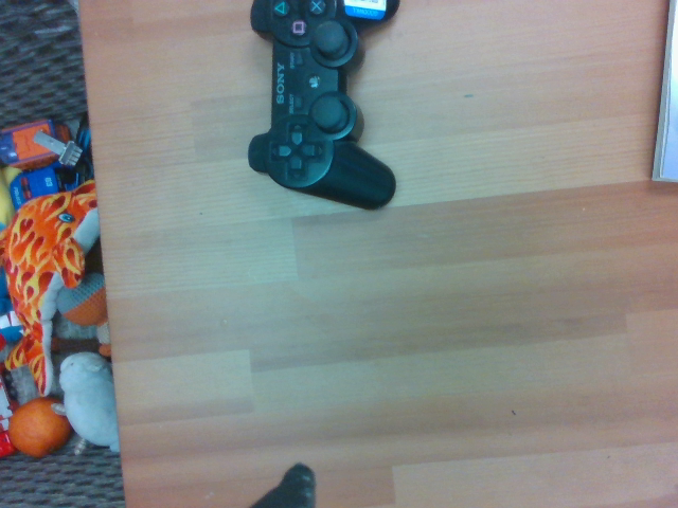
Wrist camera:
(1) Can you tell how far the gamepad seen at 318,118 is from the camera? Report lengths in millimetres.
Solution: 394mm.
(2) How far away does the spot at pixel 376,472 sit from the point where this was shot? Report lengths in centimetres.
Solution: 43.3cm.
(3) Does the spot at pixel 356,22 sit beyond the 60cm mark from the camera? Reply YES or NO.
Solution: NO.
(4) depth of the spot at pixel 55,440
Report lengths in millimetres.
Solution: 871mm.
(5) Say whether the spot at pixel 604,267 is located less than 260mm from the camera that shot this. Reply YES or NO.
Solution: NO.
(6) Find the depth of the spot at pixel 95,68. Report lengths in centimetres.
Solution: 44.8cm.
